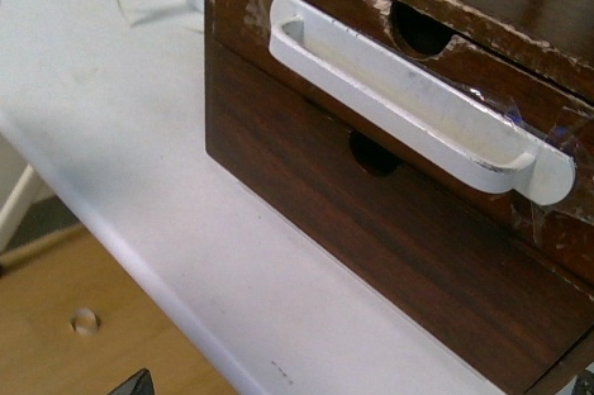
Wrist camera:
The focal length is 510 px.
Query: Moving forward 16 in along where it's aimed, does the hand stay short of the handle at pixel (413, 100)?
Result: No.
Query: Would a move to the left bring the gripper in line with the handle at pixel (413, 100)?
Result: No.
